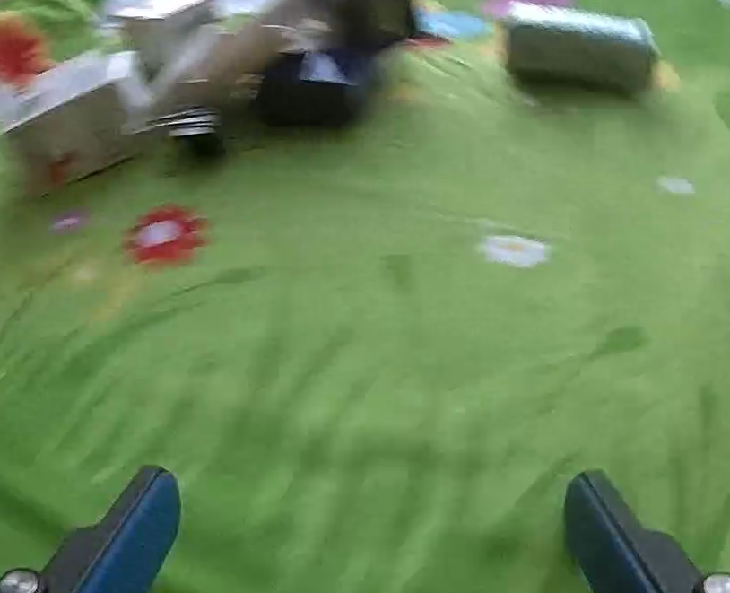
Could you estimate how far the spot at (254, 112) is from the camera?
24.9cm
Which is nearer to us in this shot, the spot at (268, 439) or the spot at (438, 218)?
The spot at (268, 439)
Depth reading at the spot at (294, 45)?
23.3cm
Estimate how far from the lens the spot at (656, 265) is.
16.0cm
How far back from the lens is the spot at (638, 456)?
12.2cm
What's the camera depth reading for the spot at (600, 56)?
21.7cm
